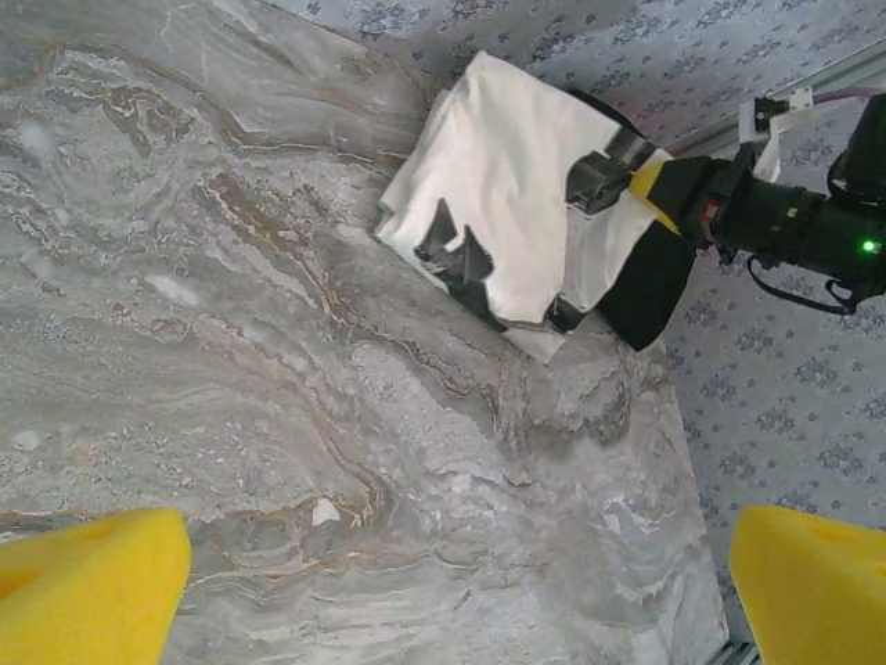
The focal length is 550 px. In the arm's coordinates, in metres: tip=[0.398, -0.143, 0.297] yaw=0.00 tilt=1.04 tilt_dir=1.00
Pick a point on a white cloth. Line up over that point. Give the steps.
White cloth: at (503, 139)
Spot straight below the gripper: (109, 539)
Gap right in the image ~ 0.226 m
Gap up in the image ~ 0.335 m
Image right, in the arm's axes = (cos(yaw), sin(yaw)) = (cos(0.00), sin(0.00)) = (1.000, 0.000)
Image up, in the arm's axes = (-sin(yaw), cos(yaw)) = (0.000, 1.000)
Move = gap right * image right + gap up * image up = 0.226 * (1.000, 0.000) + 0.335 * (0.000, 1.000) = (0.226, 0.335) m
New position = tip + move = (0.398, -0.143) + (0.226, 0.335) = (0.624, 0.192) m
Distance to move = sqrt(0.226**2 + 0.335**2) = 0.404 m
Lined up before moving (within 0.02 m)? 0.404 >= 0.02, so no
